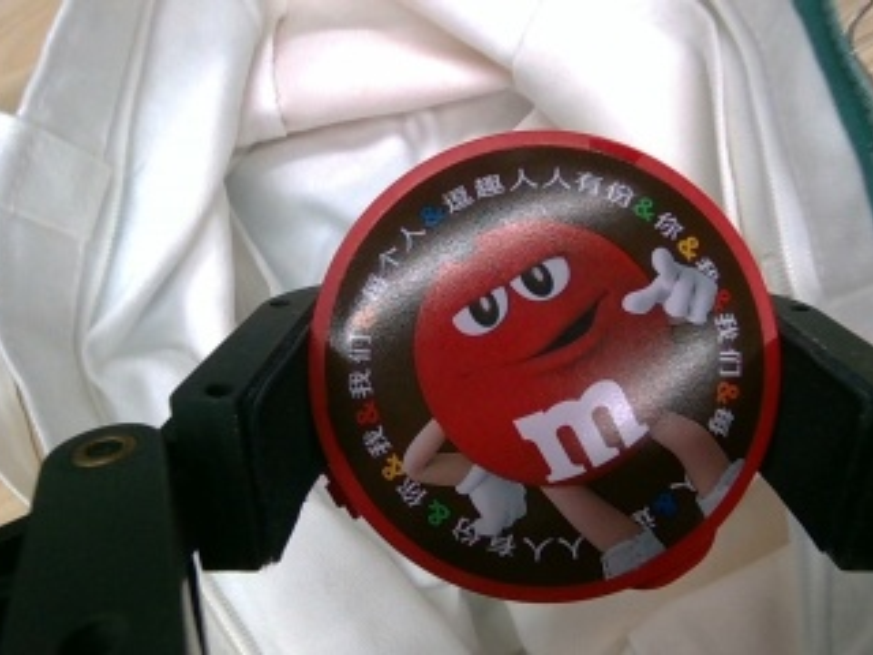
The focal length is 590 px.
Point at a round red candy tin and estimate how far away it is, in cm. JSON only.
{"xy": [544, 347], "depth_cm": 7.7}
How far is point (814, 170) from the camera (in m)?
0.153
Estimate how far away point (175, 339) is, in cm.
19.4
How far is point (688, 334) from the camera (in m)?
0.077
